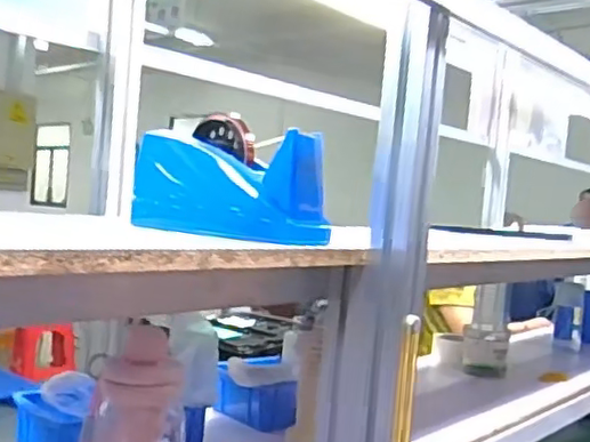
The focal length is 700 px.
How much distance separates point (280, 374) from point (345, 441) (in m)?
0.258

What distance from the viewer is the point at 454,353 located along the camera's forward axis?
4.678 feet

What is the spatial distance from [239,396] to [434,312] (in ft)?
5.377

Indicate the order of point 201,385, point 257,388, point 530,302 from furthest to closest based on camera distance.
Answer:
1. point 530,302
2. point 257,388
3. point 201,385

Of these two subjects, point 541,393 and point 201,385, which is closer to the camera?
point 201,385

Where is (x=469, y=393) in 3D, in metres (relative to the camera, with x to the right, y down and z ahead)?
(0.314, 0.314, 1.322)

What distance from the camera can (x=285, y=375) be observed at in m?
0.912

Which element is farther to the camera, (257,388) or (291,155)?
(257,388)

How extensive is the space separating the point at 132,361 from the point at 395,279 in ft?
0.786

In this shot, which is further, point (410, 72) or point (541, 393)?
point (541, 393)

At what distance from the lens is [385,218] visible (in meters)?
0.640

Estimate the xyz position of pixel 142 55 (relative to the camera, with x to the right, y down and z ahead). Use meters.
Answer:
(-0.198, -0.214, 0.895)

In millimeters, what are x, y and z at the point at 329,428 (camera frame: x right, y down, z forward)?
(31, 198, 674)

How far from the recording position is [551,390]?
130.5 centimetres

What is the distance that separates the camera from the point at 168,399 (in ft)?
1.813

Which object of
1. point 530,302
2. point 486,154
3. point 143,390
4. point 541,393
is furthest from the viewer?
point 530,302

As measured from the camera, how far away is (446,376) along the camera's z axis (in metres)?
1.461

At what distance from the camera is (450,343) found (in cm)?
143.4

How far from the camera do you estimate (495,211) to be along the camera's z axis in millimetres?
1784

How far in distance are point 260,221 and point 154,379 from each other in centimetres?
16.7

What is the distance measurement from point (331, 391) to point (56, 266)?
1.162ft

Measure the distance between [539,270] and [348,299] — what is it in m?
0.643

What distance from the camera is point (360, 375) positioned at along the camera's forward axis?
2.147 feet
